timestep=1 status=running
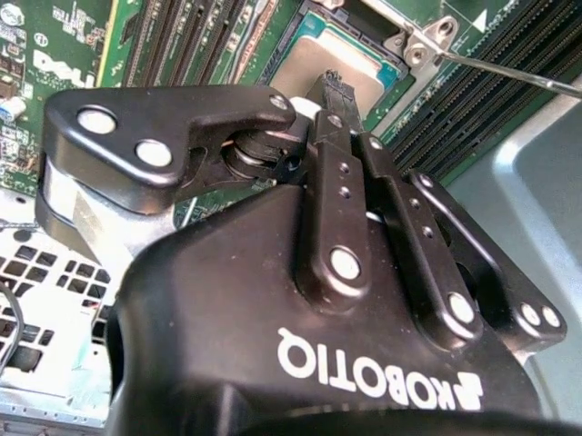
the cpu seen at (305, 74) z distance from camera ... 5.8 inches
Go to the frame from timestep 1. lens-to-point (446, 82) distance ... 6.1 inches
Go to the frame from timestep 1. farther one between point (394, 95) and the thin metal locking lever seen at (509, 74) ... Point (394, 95)
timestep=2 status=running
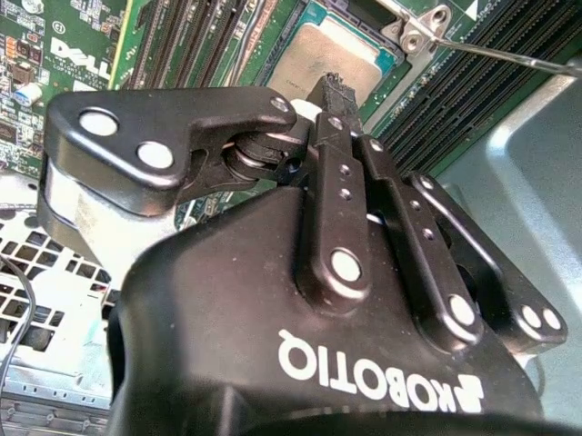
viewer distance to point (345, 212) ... 2.9 inches
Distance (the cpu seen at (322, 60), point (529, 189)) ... 4.3 inches
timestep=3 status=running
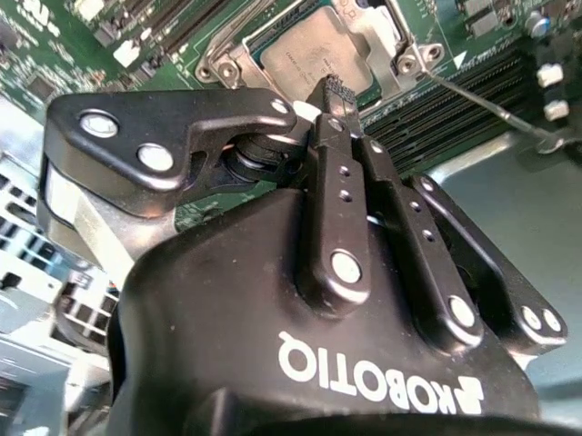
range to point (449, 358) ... 2.6 inches
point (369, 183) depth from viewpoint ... 3.9 inches
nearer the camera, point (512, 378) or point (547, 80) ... Point (512, 378)
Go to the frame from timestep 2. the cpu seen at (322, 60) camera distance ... 6.1 inches
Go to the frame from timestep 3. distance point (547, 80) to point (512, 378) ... 5.6 inches
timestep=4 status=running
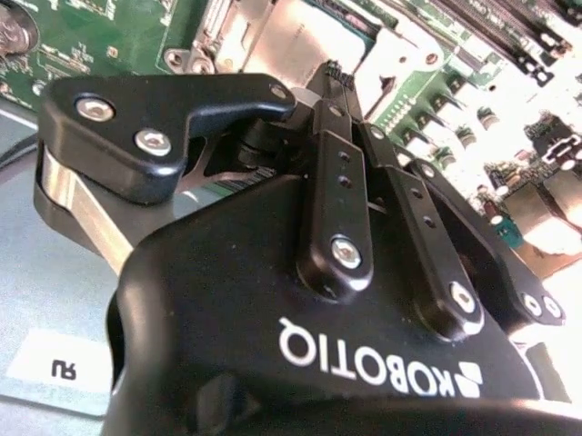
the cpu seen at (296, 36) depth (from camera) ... 5.5 inches
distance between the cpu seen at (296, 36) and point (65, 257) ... 5.0 inches
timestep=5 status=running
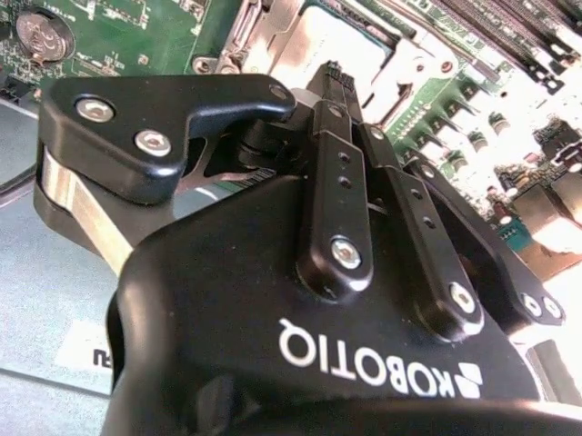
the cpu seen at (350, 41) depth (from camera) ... 5.7 inches
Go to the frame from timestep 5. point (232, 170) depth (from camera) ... 4.2 inches
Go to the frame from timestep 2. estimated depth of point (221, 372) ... 1.8 inches
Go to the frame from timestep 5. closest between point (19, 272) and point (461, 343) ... Point (461, 343)
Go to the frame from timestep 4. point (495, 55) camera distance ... 5.8 inches
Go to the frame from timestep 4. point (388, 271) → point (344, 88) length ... 3.4 inches
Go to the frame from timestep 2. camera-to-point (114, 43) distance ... 6.3 inches
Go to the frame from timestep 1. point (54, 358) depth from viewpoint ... 8.7 inches
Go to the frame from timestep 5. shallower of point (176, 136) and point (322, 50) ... Point (176, 136)
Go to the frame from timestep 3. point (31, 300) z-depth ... 6.8 inches
